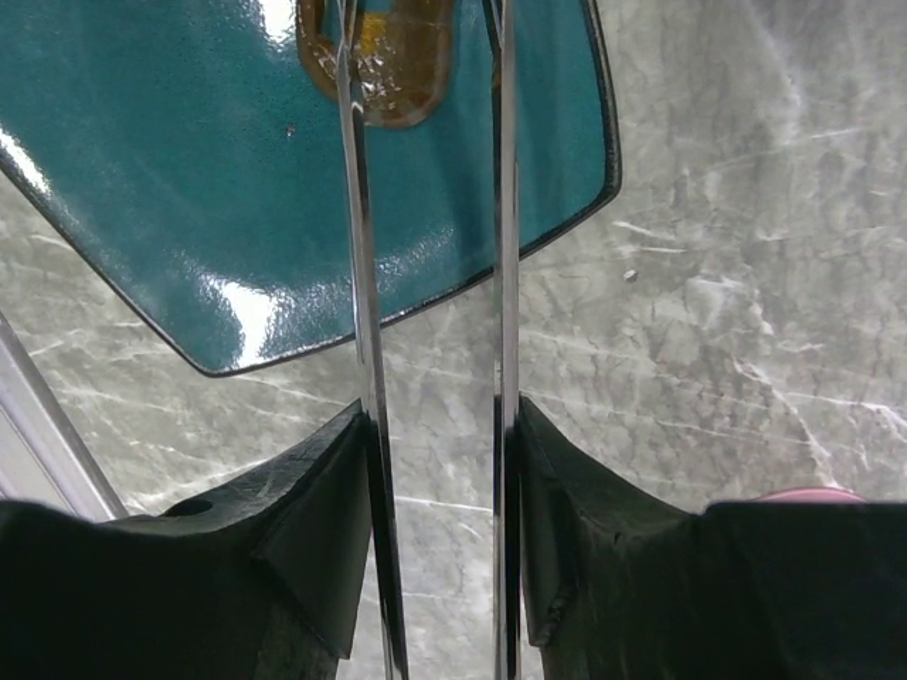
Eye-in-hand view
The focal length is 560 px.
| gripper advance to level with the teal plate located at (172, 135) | 8.3 centimetres |
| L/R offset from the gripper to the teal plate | 9.0 centimetres left |
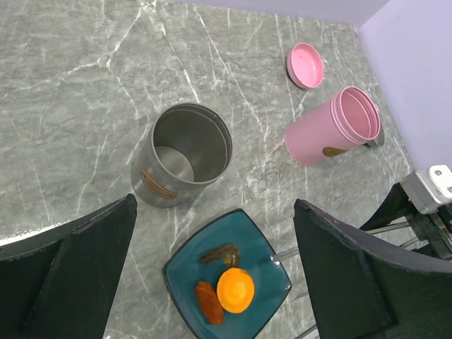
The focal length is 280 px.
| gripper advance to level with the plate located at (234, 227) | 14.5 centimetres |
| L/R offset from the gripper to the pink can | 20.8 centimetres right |
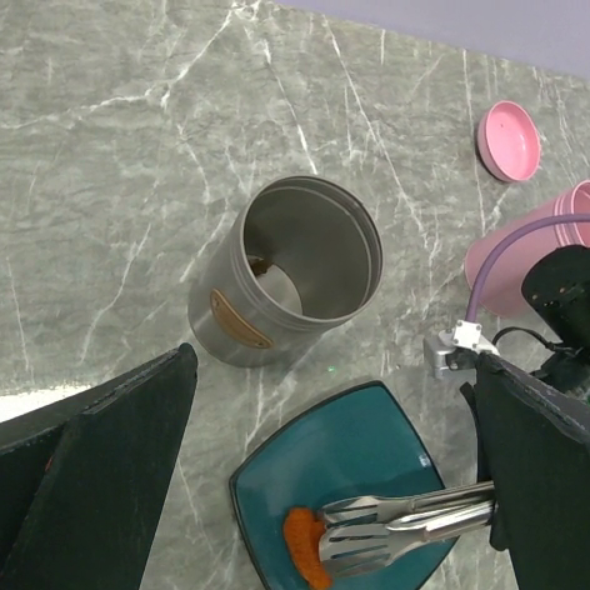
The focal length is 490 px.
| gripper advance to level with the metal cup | 22.6 centimetres |
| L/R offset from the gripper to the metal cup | 5.0 centimetres left |
